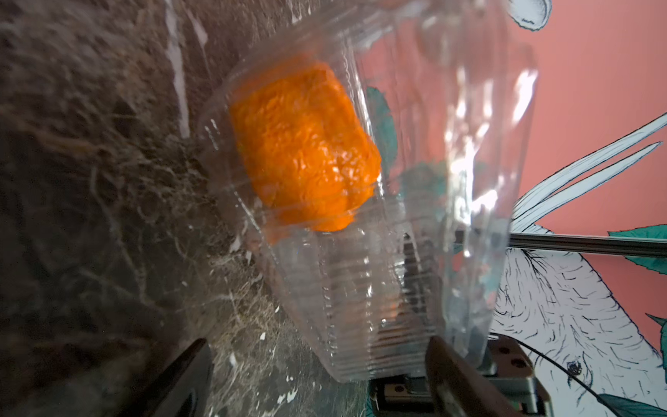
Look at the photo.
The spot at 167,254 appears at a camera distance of 88 millimetres.
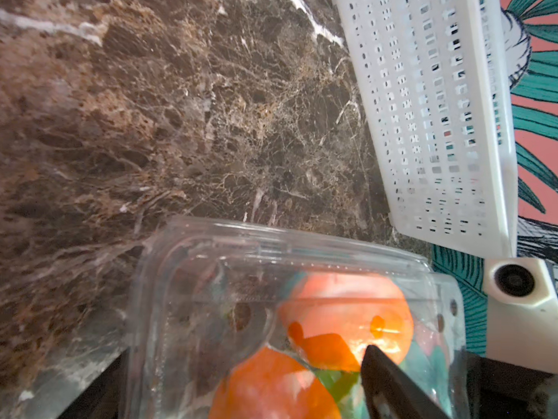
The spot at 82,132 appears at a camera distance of 103 millimetres.
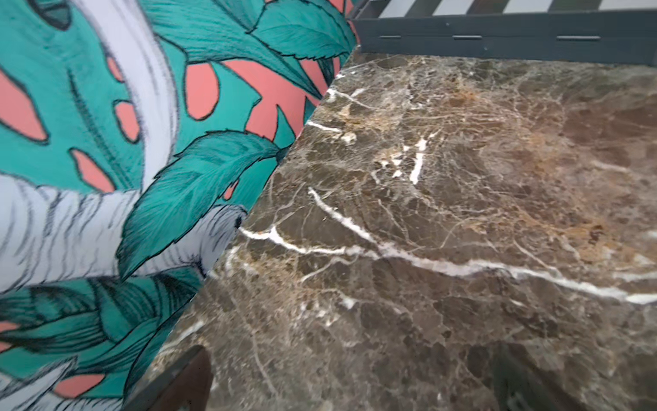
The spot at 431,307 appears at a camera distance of 162 millimetres.
